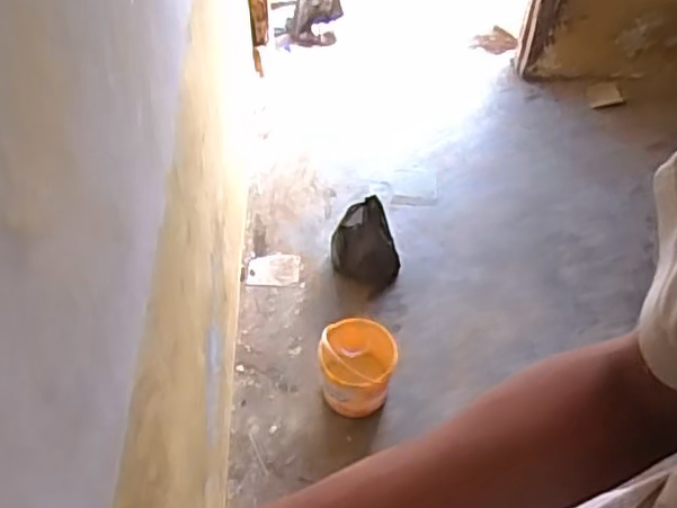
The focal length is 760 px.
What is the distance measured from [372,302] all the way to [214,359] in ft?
1.607

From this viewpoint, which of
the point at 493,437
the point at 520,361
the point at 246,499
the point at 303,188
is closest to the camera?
the point at 493,437

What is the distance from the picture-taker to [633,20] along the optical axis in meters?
2.157

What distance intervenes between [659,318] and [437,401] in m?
1.297

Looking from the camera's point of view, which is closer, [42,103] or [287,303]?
[42,103]

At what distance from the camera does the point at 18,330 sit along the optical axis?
47.7cm

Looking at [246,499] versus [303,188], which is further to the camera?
[303,188]

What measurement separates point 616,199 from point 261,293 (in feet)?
3.181

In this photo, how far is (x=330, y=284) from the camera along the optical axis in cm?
170.8

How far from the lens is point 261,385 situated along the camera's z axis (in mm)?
1620

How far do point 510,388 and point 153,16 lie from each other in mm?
619

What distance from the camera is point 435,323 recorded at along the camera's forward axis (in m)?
1.735

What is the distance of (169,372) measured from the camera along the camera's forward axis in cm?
93.8

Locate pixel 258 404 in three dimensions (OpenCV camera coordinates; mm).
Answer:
(-165, 316, 1593)

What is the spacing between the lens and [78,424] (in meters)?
0.586

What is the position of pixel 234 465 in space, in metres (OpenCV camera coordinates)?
(-0.204, 0.421, 1.518)

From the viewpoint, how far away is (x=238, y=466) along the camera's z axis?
1.522 m

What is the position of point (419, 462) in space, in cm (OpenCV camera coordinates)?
(4.5, 11.3, 41.2)

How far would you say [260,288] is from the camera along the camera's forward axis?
69.92 inches

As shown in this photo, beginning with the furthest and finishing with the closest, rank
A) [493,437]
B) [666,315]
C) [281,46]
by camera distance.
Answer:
[281,46] → [493,437] → [666,315]

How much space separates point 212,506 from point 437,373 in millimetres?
553

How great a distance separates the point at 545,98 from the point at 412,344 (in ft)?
3.116

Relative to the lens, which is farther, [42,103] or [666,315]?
[42,103]
